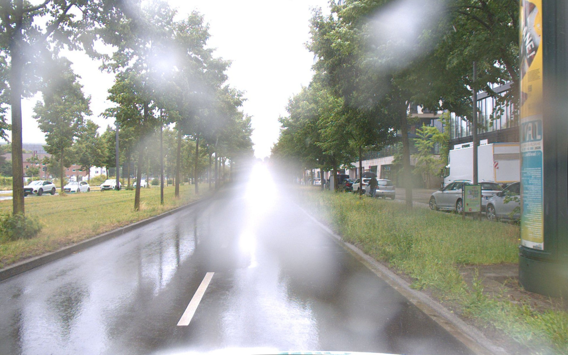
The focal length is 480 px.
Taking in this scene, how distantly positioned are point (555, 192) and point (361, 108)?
14.8 meters

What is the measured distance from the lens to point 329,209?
767 inches

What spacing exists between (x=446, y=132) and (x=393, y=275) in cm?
4834

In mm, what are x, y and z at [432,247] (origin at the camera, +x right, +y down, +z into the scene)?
(2779, 1334, 9217)

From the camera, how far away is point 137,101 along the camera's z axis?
752 inches

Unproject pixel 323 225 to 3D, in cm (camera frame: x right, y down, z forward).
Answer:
(121, 169, 1659)

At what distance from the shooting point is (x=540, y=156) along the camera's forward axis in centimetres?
631

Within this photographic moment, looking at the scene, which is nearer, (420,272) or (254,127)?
(420,272)

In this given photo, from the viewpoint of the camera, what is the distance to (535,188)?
638 cm

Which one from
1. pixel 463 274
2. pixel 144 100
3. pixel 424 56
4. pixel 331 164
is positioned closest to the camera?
pixel 463 274

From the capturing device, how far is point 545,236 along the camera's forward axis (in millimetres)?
6251

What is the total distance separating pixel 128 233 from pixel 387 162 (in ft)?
209

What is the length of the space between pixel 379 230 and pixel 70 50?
846 centimetres

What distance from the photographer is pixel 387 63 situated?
11697 mm

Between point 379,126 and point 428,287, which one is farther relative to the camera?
point 379,126

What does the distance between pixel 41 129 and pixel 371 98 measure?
29.5 m

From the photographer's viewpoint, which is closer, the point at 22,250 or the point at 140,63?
the point at 22,250

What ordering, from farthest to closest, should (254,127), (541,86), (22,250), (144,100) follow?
1. (254,127)
2. (144,100)
3. (22,250)
4. (541,86)

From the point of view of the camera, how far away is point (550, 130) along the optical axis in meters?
6.19

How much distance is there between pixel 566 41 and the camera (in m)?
5.94

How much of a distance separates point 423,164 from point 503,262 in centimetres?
6387

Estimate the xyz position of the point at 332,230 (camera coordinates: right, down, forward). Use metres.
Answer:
(1.35, 1.63, 14.66)

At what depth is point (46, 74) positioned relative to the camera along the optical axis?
11.0 m
